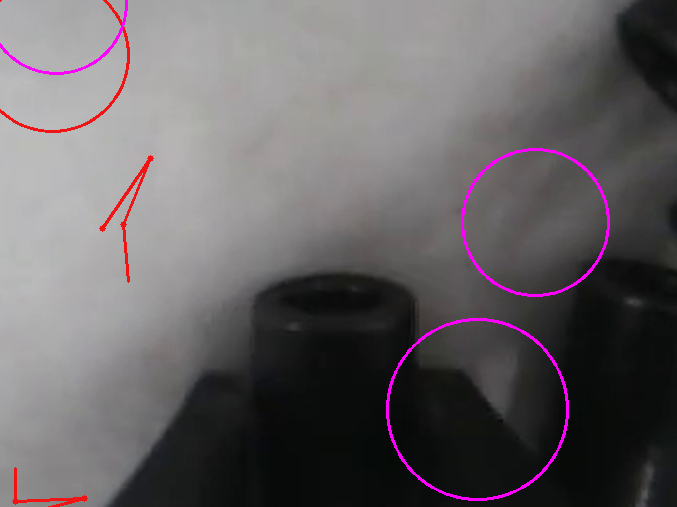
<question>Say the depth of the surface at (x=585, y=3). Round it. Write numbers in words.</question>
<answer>Twelve centimetres</answer>
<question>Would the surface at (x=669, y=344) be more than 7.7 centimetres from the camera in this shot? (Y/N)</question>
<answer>Y</answer>
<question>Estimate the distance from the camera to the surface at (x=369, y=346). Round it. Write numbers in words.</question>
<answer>Ten centimetres</answer>
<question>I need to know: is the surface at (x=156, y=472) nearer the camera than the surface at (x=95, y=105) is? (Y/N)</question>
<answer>Y</answer>
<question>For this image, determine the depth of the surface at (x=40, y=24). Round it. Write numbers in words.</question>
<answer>Eleven centimetres</answer>
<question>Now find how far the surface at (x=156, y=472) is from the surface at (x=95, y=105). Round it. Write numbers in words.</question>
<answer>Four centimetres</answer>
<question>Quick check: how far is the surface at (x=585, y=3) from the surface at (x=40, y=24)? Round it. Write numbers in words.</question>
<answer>Six centimetres</answer>
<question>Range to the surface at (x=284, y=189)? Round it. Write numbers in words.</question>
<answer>Twelve centimetres</answer>
